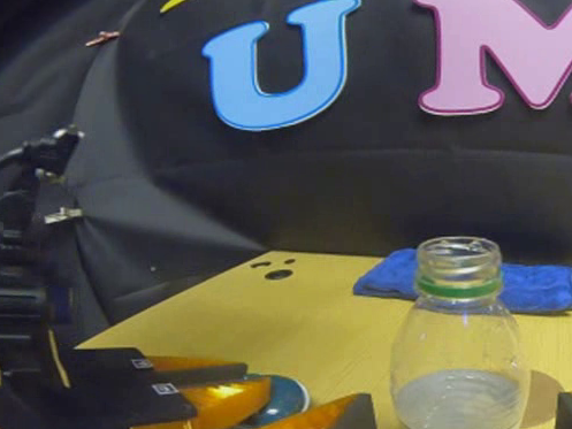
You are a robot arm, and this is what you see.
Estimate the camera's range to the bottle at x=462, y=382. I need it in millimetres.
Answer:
Roughly 124 millimetres from the viewpoint.
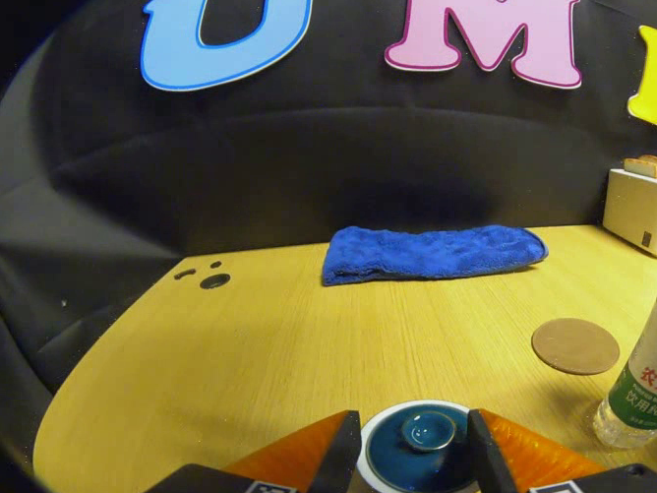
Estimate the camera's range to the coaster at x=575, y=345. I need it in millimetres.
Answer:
Roughly 216 millimetres from the viewpoint.
